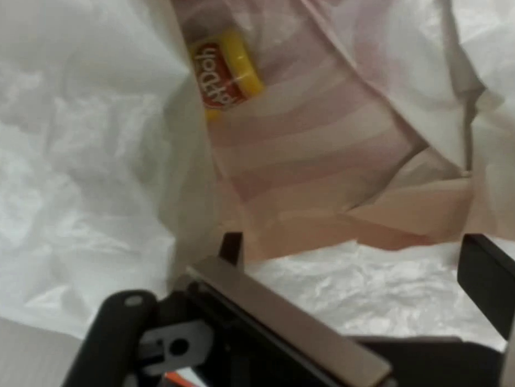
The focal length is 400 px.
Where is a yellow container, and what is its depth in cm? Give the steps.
Location: (227, 77)
Opposite edges: (206, 38), (236, 104)
Size in pixels = √((236 − 206)² + (104 − 38)²) = 72 px
Physical size ≈ 3.7 cm
Depth = focal length × physical size / size in pixels = 400 × 3.7 / 72 = 20.6 cm
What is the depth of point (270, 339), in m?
0.085
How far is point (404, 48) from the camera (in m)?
0.232
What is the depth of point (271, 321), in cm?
9.0
